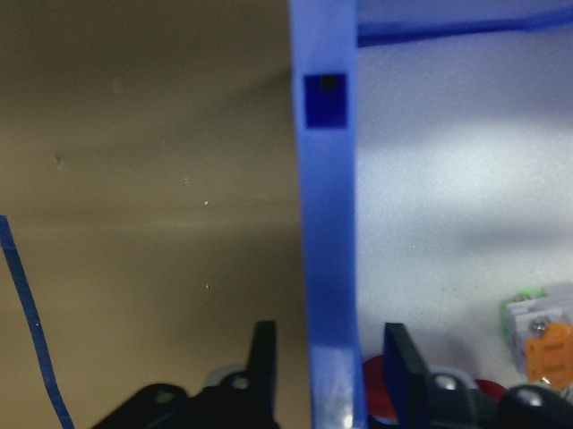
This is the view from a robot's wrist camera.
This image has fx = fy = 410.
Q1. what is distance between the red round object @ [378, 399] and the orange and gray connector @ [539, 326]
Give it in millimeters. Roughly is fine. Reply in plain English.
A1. That's roughly 84 millimeters.

